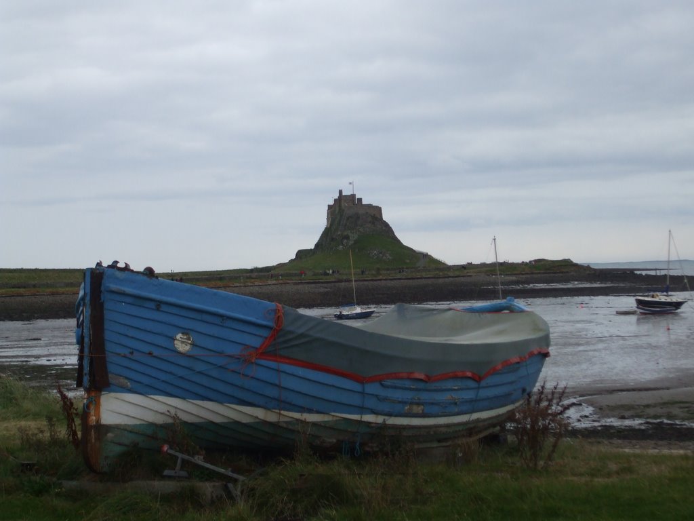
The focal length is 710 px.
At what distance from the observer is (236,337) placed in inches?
311

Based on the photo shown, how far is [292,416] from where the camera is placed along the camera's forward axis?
815 cm

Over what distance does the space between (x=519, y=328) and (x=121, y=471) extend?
24.6ft

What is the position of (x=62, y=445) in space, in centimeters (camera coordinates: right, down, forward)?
(-356, 231, 890)

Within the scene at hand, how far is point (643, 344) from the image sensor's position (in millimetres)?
28844

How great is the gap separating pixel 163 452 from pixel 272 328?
67.4 inches

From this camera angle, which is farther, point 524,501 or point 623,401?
point 623,401

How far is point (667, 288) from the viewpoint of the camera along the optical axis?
5034cm

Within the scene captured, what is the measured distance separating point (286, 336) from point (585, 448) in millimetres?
5494

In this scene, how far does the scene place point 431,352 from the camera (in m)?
8.98

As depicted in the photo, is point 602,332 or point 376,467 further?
point 602,332

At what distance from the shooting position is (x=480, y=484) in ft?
24.1

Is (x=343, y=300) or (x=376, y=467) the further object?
(x=343, y=300)

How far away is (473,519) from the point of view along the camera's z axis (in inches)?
253

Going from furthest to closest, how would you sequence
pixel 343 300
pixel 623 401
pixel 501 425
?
pixel 343 300 > pixel 623 401 > pixel 501 425

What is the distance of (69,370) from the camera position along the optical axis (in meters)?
23.1

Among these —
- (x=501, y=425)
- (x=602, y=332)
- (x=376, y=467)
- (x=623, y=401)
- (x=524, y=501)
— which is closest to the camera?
(x=524, y=501)

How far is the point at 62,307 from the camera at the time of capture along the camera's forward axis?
185 feet

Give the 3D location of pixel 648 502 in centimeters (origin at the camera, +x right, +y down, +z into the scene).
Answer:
(282, 225, 662)

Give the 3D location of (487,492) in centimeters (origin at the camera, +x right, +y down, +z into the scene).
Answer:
(139, 228, 700)

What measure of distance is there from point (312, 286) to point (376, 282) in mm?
8227

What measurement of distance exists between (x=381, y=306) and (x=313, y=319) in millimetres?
48040

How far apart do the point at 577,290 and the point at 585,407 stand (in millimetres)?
54377
